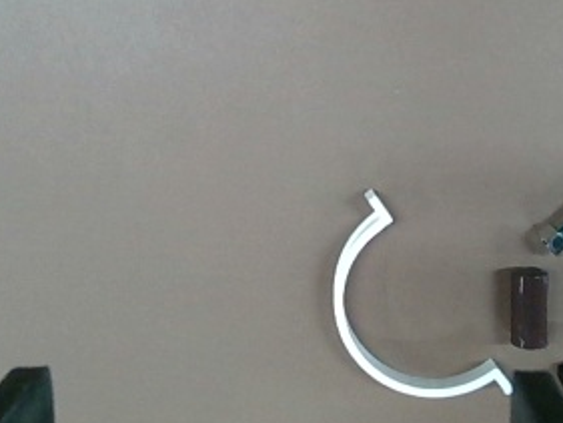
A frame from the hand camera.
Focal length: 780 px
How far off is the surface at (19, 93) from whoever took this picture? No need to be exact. Relative to the camera, the surface at (19, 93) sits at a depth of 64 cm.
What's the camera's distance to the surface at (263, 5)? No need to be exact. From the viewpoint of this photo, the surface at (263, 5) is 61 cm away.
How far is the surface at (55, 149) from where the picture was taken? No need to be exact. The distance between the lens and the surface at (55, 149) is 64 cm.
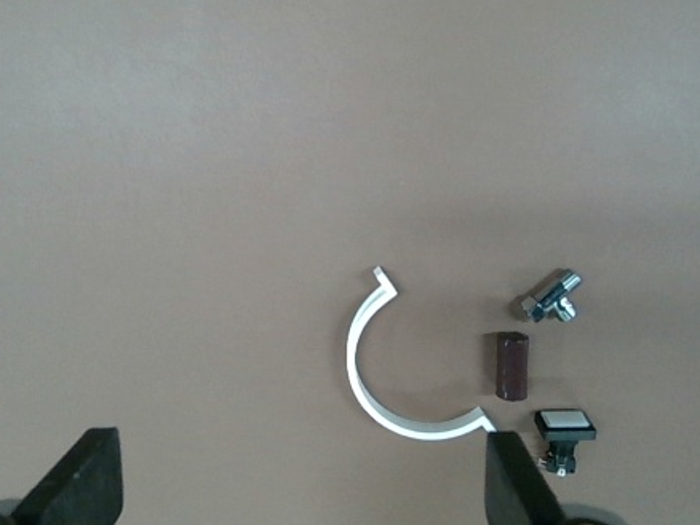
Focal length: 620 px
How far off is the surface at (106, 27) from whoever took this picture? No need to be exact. Relative to the camera, the surface at (106, 27) sits at a depth of 55 cm.
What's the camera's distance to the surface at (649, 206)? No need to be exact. From the viewpoint of this photo, the surface at (649, 206) is 59 cm away.
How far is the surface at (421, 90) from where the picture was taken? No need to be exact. The distance between the lens and the surface at (421, 90) is 57 cm.
